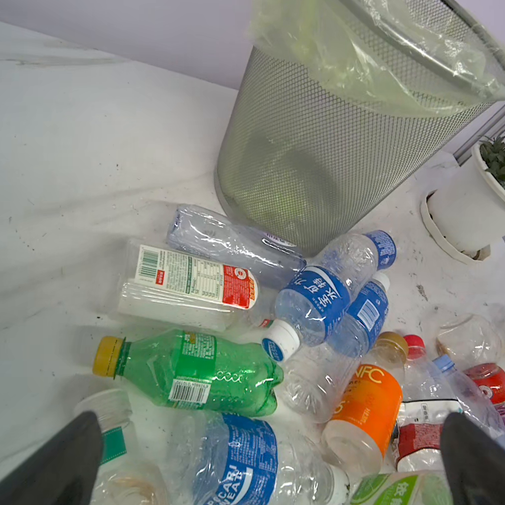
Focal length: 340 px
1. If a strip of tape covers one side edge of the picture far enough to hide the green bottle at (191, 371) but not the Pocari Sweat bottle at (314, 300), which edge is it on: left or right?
Left
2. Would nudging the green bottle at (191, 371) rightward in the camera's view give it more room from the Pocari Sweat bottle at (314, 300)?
No
